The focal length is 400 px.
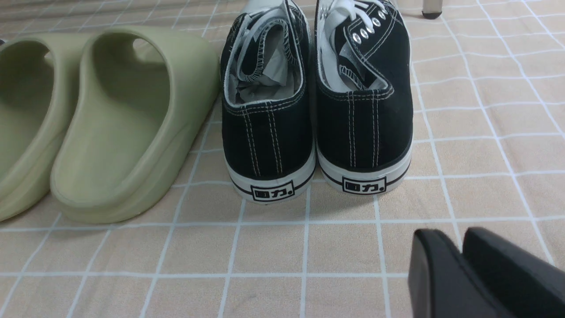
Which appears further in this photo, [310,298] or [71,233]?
[71,233]

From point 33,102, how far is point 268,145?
283mm

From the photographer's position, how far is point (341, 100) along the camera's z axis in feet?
0.803

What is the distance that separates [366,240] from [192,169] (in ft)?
0.514

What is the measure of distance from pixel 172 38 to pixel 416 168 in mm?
244

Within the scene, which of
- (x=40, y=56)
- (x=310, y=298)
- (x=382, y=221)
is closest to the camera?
(x=310, y=298)

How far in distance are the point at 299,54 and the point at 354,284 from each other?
152 mm

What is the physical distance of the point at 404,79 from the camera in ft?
0.847

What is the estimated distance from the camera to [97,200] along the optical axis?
287 mm

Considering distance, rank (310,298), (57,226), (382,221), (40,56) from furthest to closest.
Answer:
(40,56)
(57,226)
(382,221)
(310,298)

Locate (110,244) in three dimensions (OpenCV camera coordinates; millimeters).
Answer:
(-125, 59, 290)

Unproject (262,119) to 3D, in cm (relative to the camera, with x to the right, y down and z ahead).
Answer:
(-1.3, -2.7, 24.8)

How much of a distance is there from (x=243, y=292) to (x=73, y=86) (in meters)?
0.249

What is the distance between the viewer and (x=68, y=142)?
1.043ft

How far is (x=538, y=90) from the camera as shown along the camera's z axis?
13.75 inches

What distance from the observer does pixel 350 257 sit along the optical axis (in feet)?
0.838

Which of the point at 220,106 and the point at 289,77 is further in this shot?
the point at 220,106

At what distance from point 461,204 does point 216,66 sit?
265mm

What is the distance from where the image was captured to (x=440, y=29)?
1.467ft

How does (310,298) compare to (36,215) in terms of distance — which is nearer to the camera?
(310,298)

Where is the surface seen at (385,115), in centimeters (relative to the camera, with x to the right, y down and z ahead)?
(6.3, -2.9, 24.7)

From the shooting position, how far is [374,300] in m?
0.233

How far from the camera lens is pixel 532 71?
37.0 centimetres
